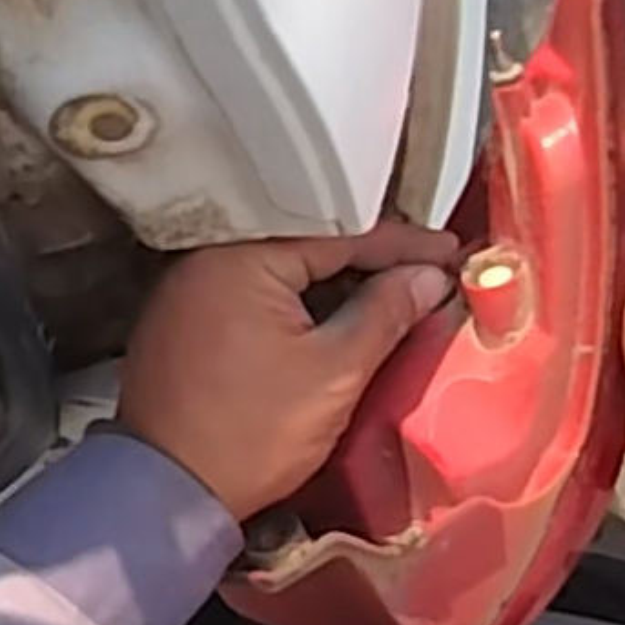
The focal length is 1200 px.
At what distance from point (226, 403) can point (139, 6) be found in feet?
0.395

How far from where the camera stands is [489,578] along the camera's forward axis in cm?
41.5

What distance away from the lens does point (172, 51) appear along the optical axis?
0.323 m

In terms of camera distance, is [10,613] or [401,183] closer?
[10,613]

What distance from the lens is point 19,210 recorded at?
37.6cm

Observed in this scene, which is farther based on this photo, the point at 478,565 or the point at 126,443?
the point at 478,565

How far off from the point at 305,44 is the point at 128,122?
56mm

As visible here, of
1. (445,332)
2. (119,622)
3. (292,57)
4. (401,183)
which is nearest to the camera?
(292,57)

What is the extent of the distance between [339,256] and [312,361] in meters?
0.041

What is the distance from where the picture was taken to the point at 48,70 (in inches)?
12.77

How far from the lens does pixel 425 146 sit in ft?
1.718

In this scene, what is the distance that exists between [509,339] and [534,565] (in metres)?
0.082

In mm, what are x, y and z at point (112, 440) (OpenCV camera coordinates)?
(-62, 39, 367)

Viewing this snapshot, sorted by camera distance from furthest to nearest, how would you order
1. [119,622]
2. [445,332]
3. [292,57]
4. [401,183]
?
[401,183] > [445,332] > [119,622] > [292,57]

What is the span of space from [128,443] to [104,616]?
0.053 m

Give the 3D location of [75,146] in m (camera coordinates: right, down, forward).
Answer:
(-0.067, -0.047, 0.342)

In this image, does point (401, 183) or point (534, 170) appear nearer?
point (534, 170)

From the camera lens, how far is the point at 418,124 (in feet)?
1.688

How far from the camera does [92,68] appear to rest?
325 mm

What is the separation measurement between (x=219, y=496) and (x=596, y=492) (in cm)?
14.2

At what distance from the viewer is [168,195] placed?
1.196 ft

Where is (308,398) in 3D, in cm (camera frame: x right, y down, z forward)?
(-0.1, 2.7, 37.8)

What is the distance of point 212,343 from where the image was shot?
0.368 meters
